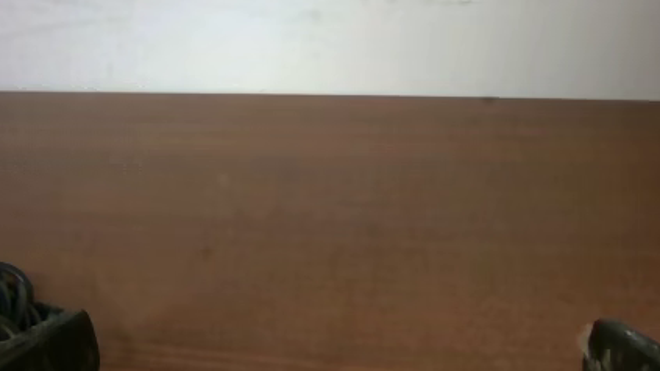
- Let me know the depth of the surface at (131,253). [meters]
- It's roughly 0.39 m from the lens.
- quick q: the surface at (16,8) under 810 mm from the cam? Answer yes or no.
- yes
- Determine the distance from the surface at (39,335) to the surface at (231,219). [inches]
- I get 13 in.
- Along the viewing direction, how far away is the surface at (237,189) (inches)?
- Approximately 18 in.
